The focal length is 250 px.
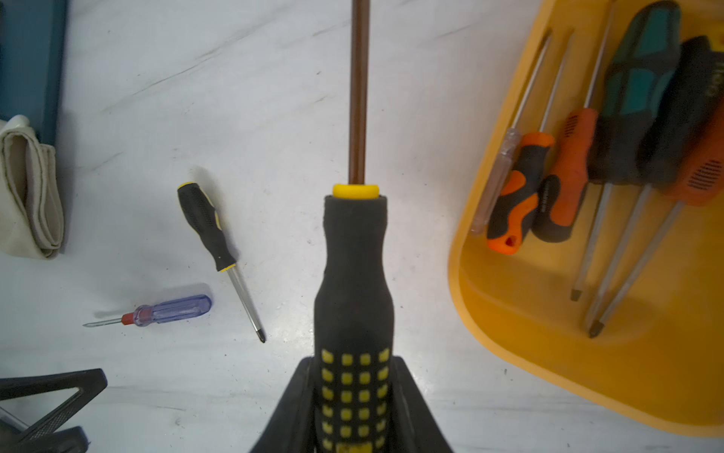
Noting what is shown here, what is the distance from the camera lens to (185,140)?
0.837 feet

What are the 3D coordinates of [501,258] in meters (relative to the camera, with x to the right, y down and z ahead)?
(0.113, 0.023, 0.193)

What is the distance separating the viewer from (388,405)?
73 millimetres

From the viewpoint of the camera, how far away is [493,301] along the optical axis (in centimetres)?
19.4

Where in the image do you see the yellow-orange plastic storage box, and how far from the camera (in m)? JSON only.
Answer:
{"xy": [510, 306], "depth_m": 0.192}

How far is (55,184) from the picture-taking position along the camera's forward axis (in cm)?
27.9

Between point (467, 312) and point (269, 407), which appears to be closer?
point (467, 312)

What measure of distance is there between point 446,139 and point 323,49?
0.423 feet

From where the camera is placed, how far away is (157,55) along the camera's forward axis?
0.846ft

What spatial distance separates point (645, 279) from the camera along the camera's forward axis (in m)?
0.174

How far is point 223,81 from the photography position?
24.3cm

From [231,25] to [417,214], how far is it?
23.9 cm

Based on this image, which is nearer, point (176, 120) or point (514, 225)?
point (514, 225)

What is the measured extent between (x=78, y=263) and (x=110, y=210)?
0.251 feet

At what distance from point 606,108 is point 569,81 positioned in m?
0.034

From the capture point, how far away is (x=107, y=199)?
0.920 ft

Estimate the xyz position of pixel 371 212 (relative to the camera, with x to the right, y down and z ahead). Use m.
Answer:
(0.005, -0.003, 0.068)
